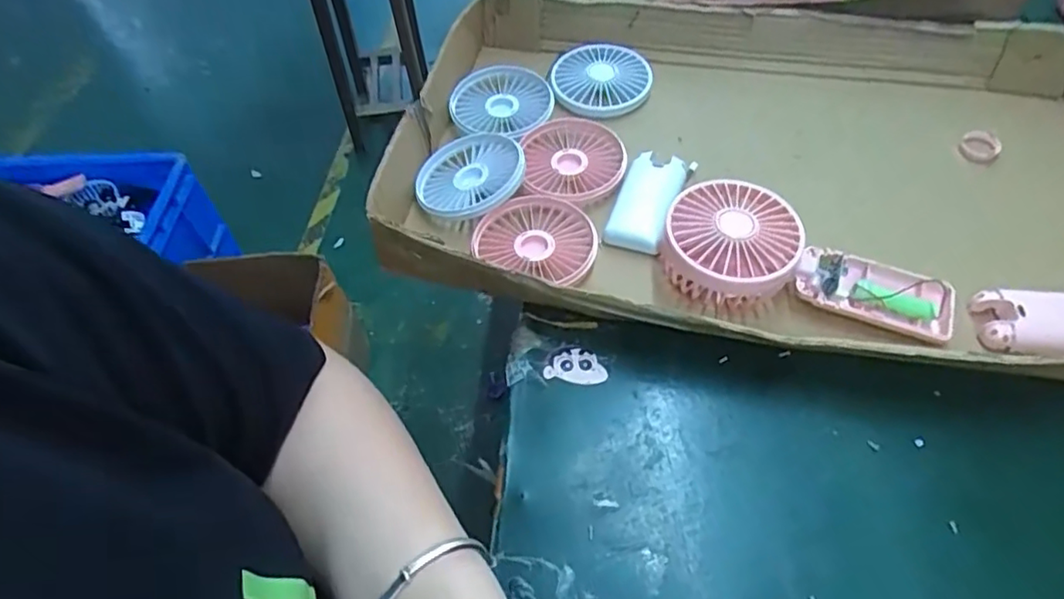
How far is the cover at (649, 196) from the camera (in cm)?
46.7
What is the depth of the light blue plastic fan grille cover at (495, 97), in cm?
53.7
